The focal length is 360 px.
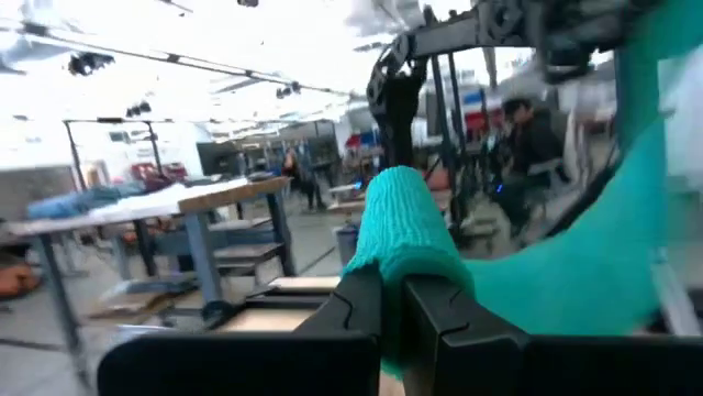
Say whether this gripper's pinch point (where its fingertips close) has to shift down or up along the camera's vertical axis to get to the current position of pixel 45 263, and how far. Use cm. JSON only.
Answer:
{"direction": "down", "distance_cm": 32.8}

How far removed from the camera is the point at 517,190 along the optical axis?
3.147m

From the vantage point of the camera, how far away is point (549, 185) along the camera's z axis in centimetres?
312.6

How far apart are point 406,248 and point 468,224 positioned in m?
3.473

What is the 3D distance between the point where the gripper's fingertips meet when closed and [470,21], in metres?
0.380

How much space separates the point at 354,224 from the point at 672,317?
2.274m

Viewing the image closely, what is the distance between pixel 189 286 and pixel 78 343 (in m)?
0.704

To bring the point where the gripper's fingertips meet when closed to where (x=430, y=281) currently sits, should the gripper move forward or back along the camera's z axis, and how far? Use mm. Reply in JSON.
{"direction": "back", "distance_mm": 30}

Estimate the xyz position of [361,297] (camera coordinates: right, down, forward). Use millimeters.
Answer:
(2, 19, 71)

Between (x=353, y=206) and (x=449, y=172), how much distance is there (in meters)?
0.649

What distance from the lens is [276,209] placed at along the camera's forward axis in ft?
6.625

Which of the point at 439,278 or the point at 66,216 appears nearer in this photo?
the point at 439,278

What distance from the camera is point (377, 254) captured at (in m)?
0.090

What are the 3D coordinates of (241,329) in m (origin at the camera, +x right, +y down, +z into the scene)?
(-0.221, 0.252, 0.696)

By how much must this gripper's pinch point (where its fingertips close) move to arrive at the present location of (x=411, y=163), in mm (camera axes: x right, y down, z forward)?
(89, -83, 502)

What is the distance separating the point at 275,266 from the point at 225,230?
0.393m

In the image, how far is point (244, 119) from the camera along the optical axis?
4.929m

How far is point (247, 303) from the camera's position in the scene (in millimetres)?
788

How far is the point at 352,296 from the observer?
2.82 inches

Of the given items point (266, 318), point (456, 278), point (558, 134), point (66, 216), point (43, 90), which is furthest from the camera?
point (43, 90)

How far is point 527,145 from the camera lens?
308.8 cm

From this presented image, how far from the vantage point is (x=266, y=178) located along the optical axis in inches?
75.17

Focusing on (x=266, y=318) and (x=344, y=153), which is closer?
(x=266, y=318)

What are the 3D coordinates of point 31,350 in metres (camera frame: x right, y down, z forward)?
(-2.460, 1.140, 2.691)

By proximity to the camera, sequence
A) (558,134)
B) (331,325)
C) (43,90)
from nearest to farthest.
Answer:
(331,325) < (558,134) < (43,90)

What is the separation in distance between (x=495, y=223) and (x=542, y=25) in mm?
3357

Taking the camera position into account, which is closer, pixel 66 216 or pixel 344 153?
pixel 66 216
